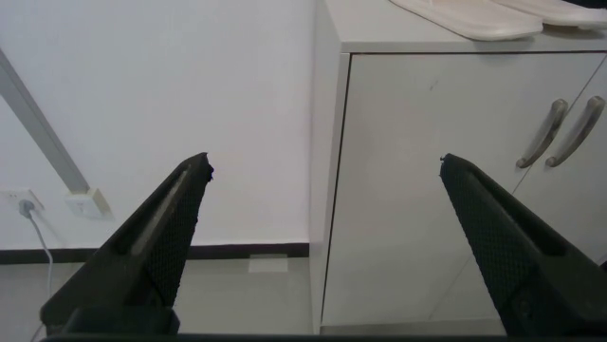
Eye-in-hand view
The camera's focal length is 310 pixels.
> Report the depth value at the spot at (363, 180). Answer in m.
I'd estimate 0.332 metres.
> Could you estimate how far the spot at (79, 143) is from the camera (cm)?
That's 57.2 centimetres.
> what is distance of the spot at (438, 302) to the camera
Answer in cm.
Close to 57.2 centimetres.
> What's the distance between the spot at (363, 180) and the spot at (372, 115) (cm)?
Estimated: 8.3 centimetres.
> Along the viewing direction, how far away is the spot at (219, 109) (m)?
It's roughly 0.542 metres from the lens.
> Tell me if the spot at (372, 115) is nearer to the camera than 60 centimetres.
yes
